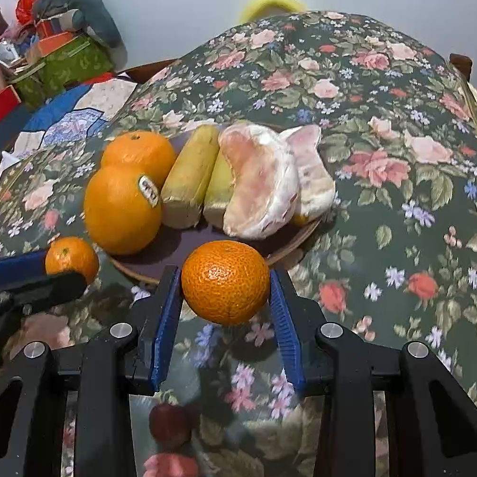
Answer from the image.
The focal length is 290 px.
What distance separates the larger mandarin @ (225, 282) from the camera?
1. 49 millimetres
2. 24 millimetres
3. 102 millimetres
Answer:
3
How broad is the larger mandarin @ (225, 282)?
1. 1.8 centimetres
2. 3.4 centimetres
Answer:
2
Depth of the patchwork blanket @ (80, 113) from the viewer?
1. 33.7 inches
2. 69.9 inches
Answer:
1
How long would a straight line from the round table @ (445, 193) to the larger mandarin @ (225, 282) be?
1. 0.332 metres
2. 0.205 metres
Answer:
2
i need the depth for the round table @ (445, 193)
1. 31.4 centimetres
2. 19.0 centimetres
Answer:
2
